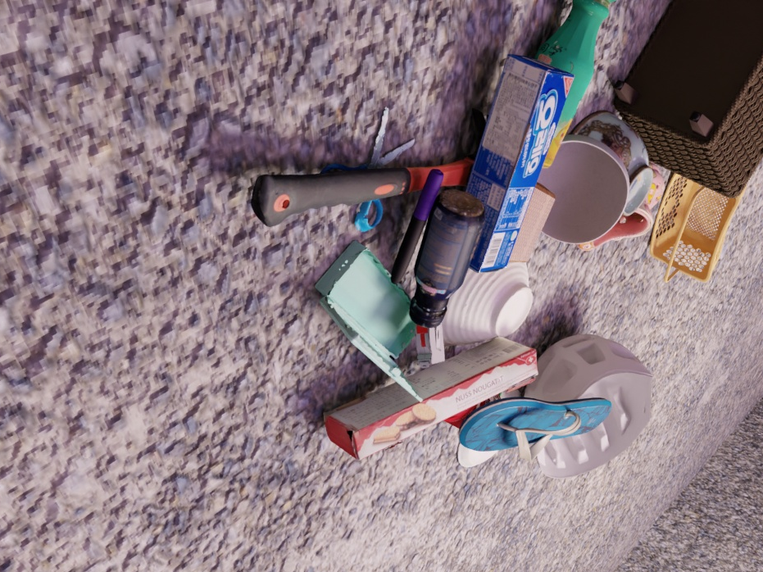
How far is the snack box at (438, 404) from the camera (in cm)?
92.9
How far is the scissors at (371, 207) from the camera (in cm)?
71.7
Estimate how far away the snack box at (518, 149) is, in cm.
79.9
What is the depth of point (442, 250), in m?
0.768
